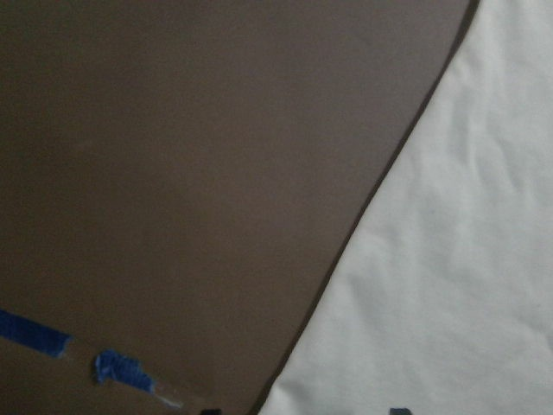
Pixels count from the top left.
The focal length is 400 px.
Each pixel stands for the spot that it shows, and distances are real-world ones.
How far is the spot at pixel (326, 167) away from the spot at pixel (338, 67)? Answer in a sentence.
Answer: The estimated distance from the spot at pixel (338, 67) to the spot at pixel (326, 167) is 43 millimeters.
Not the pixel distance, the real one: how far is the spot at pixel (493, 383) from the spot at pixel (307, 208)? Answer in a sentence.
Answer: The distance from the spot at pixel (493, 383) to the spot at pixel (307, 208) is 111 millimeters.
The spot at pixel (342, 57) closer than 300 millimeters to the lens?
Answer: yes
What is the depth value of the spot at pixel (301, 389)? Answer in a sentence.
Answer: The spot at pixel (301, 389) has a depth from the camera of 165 millimeters.
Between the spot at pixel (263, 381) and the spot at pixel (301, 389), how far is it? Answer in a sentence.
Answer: A string stretched from the spot at pixel (301, 389) to the spot at pixel (263, 381) would measure 16 millimeters.
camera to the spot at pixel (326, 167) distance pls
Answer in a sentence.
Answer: Looking through the camera, the spot at pixel (326, 167) is about 170 millimeters away.
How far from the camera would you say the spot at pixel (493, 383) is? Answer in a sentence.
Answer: The camera is separated from the spot at pixel (493, 383) by 174 millimeters.
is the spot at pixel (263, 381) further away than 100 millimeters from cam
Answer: yes
